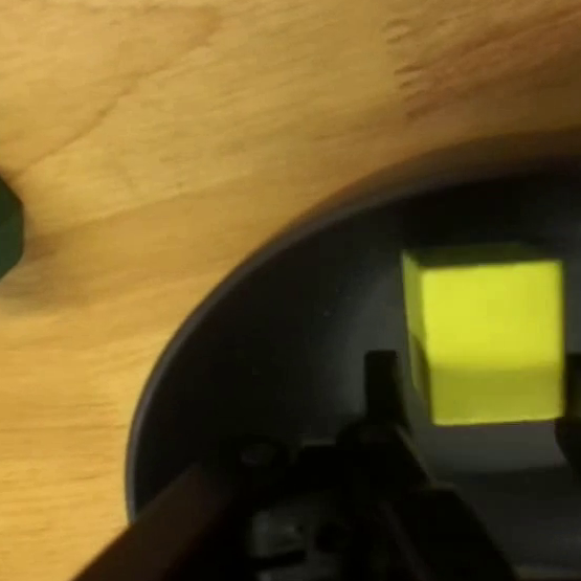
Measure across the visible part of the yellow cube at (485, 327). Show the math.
Physical size: about 3.8 cm
Edges: (481, 245), (490, 424)
Size in the image = sqrt((490 - 481)^2 + (424 - 245)^2) = 179 px
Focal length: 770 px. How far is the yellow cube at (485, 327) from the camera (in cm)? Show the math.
Depth = focal length * physical size / size in the image = 770 * 3.8 / 179 = 16.3 cm
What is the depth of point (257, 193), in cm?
19.2
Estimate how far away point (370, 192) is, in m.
0.119
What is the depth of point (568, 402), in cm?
16.5
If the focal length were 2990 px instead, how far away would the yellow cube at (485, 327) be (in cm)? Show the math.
Depth = focal length * physical size / size in the image = 2990 * 3.8 / 179 = 63.5 cm
